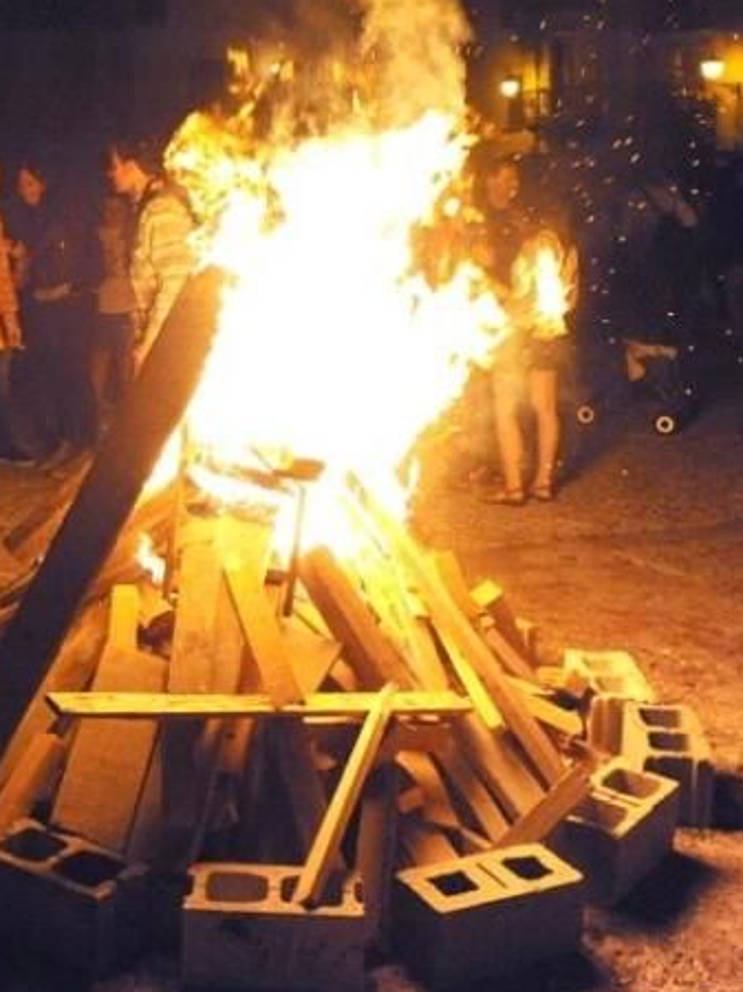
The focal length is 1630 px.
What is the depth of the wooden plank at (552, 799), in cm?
455.5
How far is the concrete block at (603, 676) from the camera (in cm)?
572.3
